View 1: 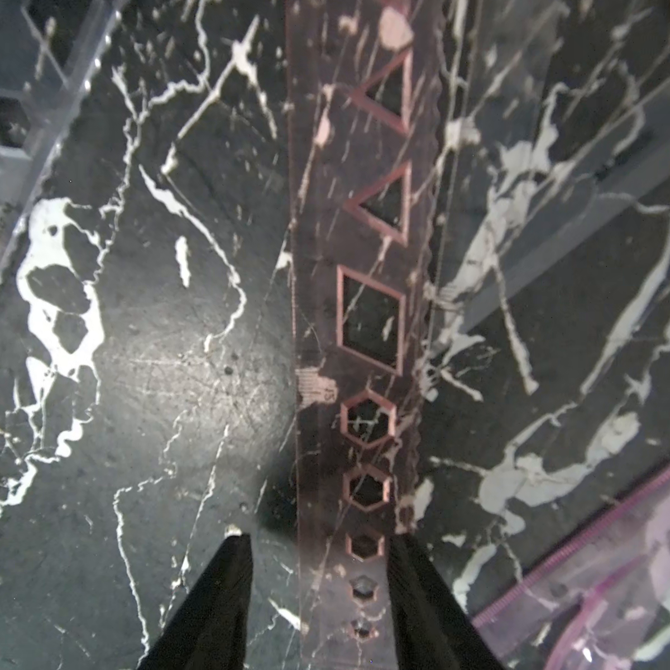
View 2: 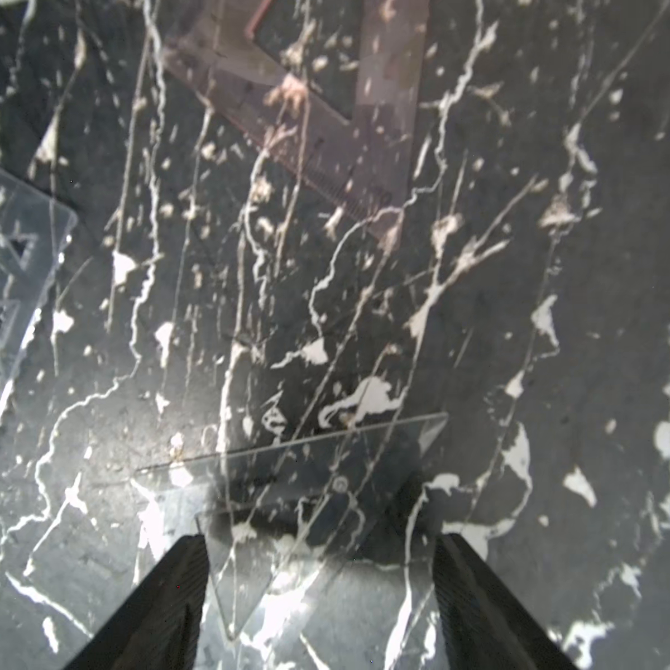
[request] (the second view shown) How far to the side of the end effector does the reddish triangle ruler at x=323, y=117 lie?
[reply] 0.5cm to the left
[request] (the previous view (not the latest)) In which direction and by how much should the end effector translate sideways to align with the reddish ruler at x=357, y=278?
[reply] 0.3cm to the right
